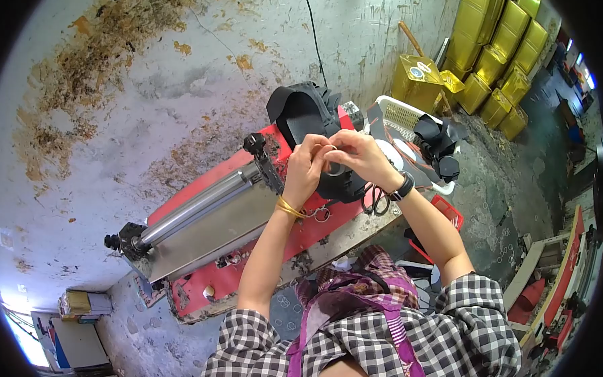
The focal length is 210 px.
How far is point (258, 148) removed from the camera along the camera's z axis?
0.399 metres

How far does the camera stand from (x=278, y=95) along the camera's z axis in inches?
17.30

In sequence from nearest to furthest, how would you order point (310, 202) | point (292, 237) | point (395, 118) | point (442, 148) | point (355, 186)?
point (355, 186)
point (310, 202)
point (292, 237)
point (442, 148)
point (395, 118)

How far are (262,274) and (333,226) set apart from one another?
1.114 feet

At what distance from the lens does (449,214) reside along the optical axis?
3.649 ft

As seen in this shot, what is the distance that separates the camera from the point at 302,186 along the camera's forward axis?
324 millimetres

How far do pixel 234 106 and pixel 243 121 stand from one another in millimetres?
109

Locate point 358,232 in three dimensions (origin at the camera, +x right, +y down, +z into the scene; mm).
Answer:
(171, 133, 599)

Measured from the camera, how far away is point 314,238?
61.3 cm

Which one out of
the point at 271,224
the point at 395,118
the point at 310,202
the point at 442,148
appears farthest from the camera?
the point at 395,118

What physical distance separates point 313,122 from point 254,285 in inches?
13.13

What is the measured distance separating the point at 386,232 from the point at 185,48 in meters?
1.411

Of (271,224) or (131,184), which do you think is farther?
(131,184)

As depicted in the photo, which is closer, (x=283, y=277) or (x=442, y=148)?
(x=283, y=277)

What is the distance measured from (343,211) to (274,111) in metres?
0.362

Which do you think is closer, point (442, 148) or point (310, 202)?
point (310, 202)

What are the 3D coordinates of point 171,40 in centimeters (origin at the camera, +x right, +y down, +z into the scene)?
(-40.2, -46.6, 42.4)

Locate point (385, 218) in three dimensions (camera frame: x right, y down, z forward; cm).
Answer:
(26.1, 9.4, 60.1)

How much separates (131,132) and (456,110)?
227.8 centimetres

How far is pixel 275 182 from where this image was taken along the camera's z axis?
0.434 metres

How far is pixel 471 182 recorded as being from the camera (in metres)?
1.222

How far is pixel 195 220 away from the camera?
0.495 metres

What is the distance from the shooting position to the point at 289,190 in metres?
0.333
